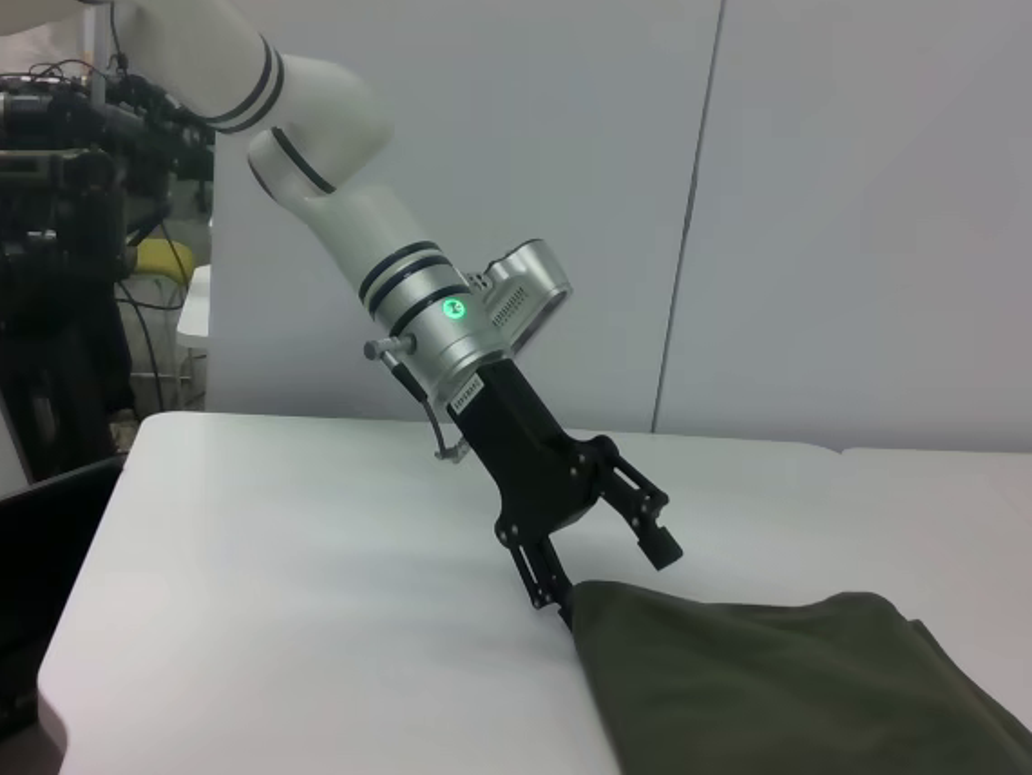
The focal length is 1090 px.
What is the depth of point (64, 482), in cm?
79.1
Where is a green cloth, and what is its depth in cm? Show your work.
Location: (833, 685)
Opposite edges: (587, 679), (965, 679)
Size in pixels = 965 - 587 = 378 px
Real size ≈ 21.3 cm
Depth = focal length * real size / size in pixels = 1090 * 21.3 / 378 = 61.4 cm
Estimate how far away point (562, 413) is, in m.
0.987
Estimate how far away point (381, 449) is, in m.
0.881
